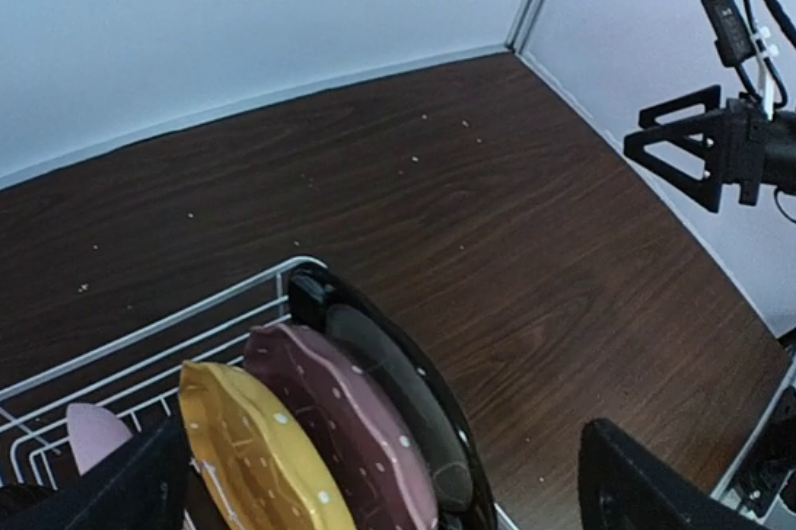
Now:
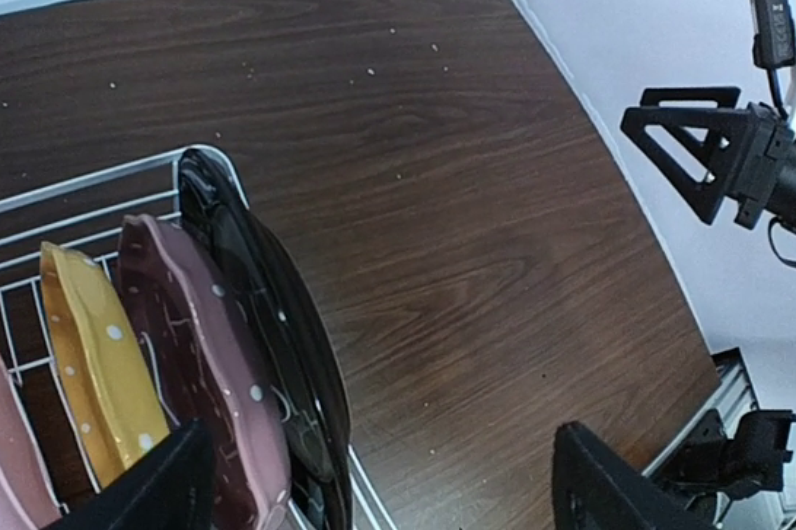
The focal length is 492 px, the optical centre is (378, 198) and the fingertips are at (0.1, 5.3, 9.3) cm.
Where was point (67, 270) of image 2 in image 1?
[224, 375]
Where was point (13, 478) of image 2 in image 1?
out of view
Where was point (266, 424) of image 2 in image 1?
[416, 465]
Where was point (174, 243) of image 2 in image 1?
[308, 339]
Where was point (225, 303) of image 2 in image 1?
[365, 378]
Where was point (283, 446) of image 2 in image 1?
[429, 481]
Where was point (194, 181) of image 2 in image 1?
[310, 286]
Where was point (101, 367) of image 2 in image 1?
[279, 446]
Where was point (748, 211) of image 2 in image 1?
[748, 191]
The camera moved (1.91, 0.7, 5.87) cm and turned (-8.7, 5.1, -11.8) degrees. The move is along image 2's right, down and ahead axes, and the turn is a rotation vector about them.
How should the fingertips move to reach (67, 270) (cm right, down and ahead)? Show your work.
Same point in image 1: (224, 375)
Lens distortion: too large to triangulate
Depth by eye ≈ 18.6 cm
Right of the camera ≈ -13.7 cm
Down from the camera ≈ 3.2 cm
Offset = (right, down, depth) − fingertips = (-13.7, 3.2, 18.6) − (0.1, 5.3, 9.3) = (-13.8, -2.1, 9.3) cm
If I closed now, would that point be between the fingertips? no
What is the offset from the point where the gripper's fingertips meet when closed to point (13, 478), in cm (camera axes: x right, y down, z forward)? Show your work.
Same point in image 1: out of view, so can't triangulate
Depth by eye ≈ 15.4 cm
Right of the camera ≈ -16.4 cm
Down from the camera ≈ 12.6 cm
Offset = (right, down, depth) − fingertips = (-16.4, 12.6, 15.4) − (0.1, 5.3, 9.3) = (-16.5, 7.3, 6.1) cm
If I closed now, would that point be between the fingertips? no
